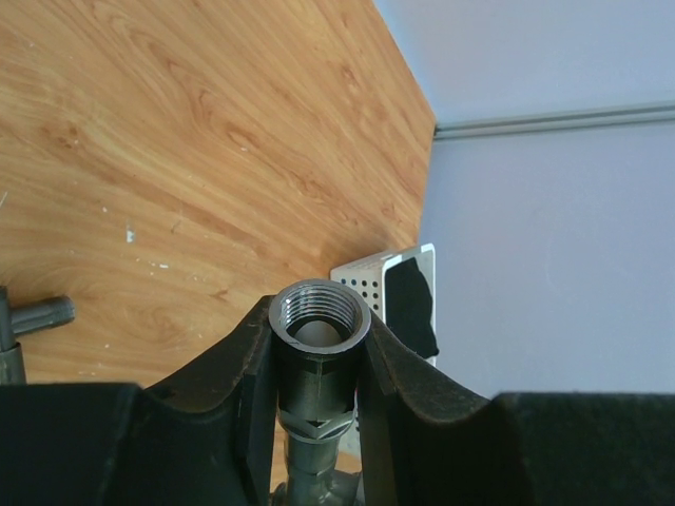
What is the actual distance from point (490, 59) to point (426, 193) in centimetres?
30.8

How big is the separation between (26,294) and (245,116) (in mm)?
264

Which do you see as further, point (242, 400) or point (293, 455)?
point (293, 455)

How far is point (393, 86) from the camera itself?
2.572ft

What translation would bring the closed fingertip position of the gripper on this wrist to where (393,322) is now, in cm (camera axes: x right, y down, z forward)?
(8.4, 7.7, 49.2)

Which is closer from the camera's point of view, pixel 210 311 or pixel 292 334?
pixel 292 334

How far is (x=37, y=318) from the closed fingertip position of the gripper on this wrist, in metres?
0.222

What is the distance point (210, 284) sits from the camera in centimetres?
42.8

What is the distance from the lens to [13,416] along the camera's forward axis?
3.2 cm

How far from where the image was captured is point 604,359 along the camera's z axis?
77.9cm

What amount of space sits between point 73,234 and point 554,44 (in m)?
0.771

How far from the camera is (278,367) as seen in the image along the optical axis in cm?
12.1

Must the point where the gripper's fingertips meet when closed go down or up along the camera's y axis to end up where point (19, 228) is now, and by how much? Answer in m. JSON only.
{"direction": "up", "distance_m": 0.036}

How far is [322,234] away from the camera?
0.600 m

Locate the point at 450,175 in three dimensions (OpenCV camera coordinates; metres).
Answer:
(0.248, -0.170, 1.012)

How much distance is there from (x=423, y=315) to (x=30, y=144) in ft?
1.849

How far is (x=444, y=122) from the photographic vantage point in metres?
1.012

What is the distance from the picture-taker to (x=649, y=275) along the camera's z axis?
787mm

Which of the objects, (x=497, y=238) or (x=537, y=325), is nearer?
(x=537, y=325)

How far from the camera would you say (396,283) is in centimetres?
65.7

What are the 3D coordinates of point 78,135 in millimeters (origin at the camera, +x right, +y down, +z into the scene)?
(-182, -83, 312)

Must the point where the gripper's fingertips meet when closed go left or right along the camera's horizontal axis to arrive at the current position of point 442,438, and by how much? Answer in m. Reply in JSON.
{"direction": "right", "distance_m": 0.017}

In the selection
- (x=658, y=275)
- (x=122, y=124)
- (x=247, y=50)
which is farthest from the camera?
(x=658, y=275)

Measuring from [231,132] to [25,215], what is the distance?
0.690 ft

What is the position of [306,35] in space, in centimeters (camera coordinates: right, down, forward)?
(-3.8, -26.2, 54.8)

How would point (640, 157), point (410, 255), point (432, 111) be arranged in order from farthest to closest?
point (432, 111) → point (640, 157) → point (410, 255)

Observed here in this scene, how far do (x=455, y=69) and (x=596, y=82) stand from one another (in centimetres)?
24.9
